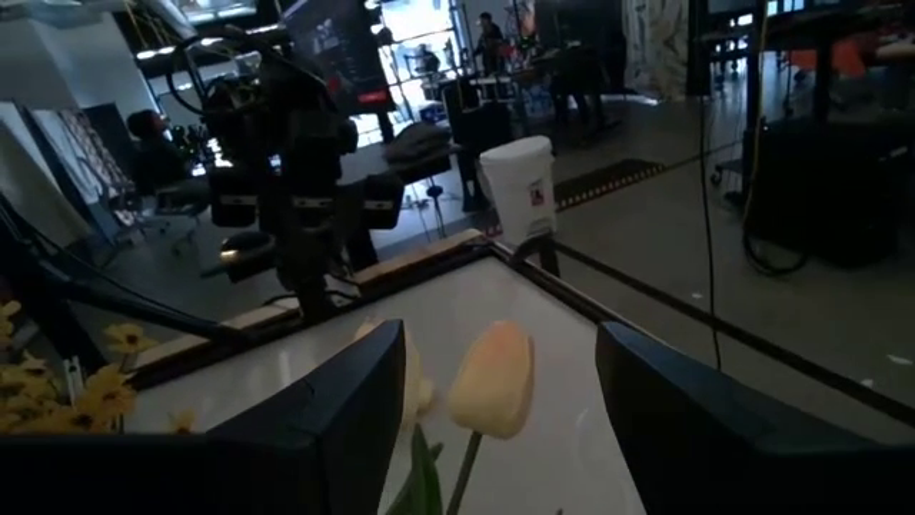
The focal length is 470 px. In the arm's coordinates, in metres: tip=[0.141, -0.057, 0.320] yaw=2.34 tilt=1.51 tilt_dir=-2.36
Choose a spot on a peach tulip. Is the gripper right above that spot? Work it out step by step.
Peach tulip: at (491, 378)
Going straight down, the gripper lands: below the picture
Offset right in the picture ≈ -0.011 m
Offset up in the picture ≈ 0.054 m
Picture right, in the arm's axes = (cos(yaw), sin(yaw)) = (cos(2.34), sin(2.34)) = (-0.696, 0.718)
Picture up, in the arm's axes = (-sin(yaw), cos(yaw)) = (-0.718, -0.696)
Move = offset right · picture right + offset up · picture up = -0.011 · (-0.696, 0.718) + 0.054 · (-0.718, -0.696) = (-0.031, -0.045) m
Target = tip + move = (0.141, -0.057) + (-0.031, -0.045) = (0.110, -0.102) m
Distance to move = √((-0.031)² + (-0.045)²) = 0.055 m
Lined up (within 0.02 m)? 0.055 ≥ 0.02, so no
